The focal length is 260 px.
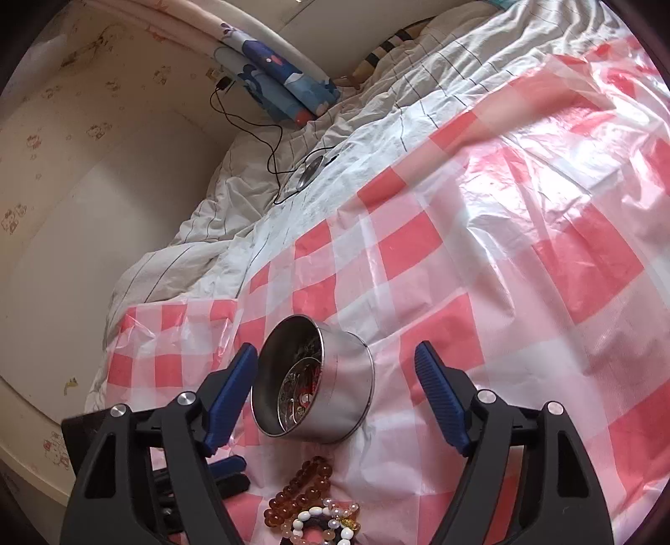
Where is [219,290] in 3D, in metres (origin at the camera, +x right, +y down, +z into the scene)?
(-0.234, 0.018, 0.478)

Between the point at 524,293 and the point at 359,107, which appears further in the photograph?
the point at 359,107

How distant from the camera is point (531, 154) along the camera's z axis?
14.6cm

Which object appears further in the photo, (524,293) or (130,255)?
(130,255)

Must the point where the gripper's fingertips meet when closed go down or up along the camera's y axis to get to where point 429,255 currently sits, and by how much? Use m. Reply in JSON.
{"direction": "up", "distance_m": 0.057}

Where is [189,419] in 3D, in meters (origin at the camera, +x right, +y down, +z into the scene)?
(-0.047, 0.044, 0.064)

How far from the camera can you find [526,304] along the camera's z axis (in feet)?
0.336

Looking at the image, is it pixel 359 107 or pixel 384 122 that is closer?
pixel 384 122

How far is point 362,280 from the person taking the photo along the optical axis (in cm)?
23.6

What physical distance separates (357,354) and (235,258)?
0.463 meters

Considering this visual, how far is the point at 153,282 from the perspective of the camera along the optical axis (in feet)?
1.432

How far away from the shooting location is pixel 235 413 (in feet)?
0.278

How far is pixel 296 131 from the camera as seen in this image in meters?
0.711

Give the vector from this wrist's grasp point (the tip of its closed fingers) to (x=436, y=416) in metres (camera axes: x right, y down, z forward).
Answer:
(0.038, 0.016, -0.044)

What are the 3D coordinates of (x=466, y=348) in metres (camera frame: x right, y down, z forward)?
(0.067, 0.034, 0.117)

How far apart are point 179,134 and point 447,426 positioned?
1.324m

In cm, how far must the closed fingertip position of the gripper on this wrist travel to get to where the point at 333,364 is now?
2.9

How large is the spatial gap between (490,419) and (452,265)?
0.398ft

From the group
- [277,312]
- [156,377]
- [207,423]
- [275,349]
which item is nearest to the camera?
[207,423]

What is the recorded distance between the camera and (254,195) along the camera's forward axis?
0.714 m

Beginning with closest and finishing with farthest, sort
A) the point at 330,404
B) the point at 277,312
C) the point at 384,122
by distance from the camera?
the point at 330,404 → the point at 277,312 → the point at 384,122

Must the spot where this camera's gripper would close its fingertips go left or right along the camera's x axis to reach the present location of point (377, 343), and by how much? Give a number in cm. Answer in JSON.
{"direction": "right", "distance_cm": 2.9}

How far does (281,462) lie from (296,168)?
2.270 feet

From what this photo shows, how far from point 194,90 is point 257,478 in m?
1.364

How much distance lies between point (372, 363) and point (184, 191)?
101.9 centimetres

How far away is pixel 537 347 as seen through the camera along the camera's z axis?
0.088m

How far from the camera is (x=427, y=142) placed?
236 mm
